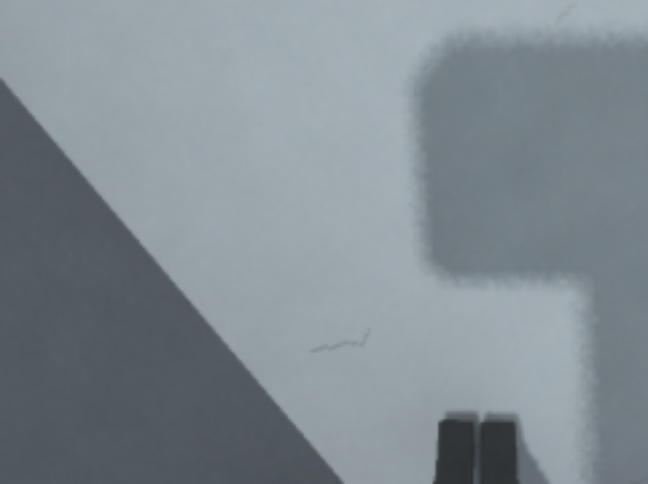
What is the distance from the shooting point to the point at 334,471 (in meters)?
0.162

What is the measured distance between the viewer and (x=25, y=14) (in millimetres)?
142

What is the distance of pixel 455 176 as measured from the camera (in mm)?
138

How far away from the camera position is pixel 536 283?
14.2 centimetres

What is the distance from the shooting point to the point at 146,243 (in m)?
0.152

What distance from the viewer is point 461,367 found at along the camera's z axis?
0.150 meters

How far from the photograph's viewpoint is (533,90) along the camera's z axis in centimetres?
13.1

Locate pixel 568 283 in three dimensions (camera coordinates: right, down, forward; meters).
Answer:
(0.038, 0.006, 0.141)

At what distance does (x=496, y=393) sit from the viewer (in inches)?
5.92

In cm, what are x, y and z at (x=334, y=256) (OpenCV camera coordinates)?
(0.2, 0.2, 14.7)

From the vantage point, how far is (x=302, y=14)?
0.439ft
